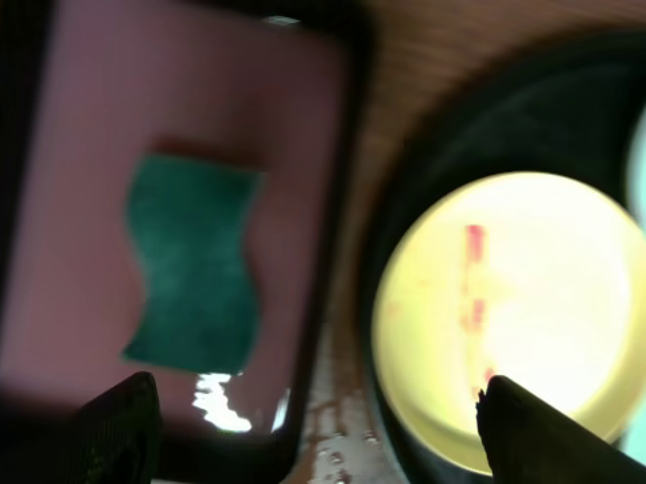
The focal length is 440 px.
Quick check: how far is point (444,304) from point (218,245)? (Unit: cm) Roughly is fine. 14
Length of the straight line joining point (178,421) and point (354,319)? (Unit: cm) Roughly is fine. 12
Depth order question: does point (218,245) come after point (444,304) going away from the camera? No
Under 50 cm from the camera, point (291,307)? Yes
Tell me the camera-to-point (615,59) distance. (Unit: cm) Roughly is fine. 27
